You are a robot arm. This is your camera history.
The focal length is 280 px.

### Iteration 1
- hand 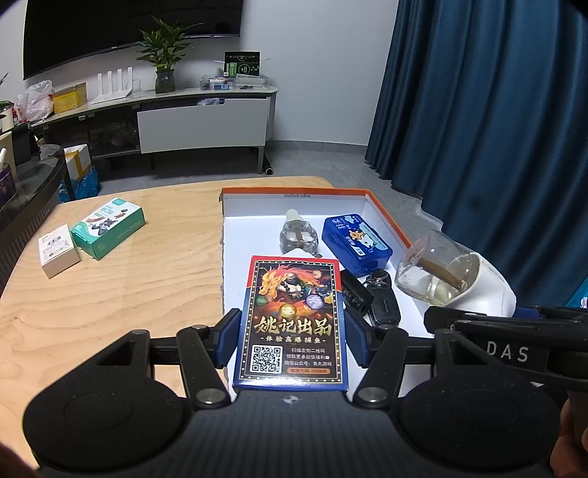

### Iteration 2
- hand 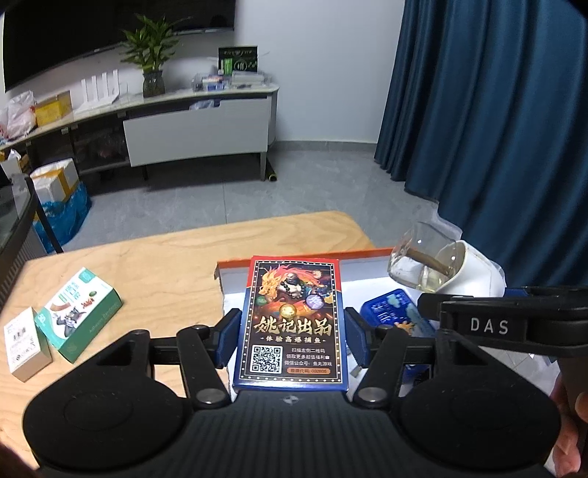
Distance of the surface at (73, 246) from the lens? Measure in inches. Approx. 33.0 inches
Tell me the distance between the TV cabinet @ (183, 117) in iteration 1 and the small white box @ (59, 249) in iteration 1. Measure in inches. Approx. 38.2 inches
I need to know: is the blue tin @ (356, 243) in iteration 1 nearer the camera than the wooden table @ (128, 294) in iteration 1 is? No
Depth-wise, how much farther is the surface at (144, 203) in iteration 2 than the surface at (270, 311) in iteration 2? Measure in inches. Approx. 37.3 inches
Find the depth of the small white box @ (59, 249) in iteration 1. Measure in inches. Approx. 10.6 inches
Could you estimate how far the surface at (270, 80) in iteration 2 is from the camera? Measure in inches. Approx. 49.7 inches
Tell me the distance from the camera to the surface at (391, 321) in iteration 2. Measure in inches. Approx. 9.6 inches
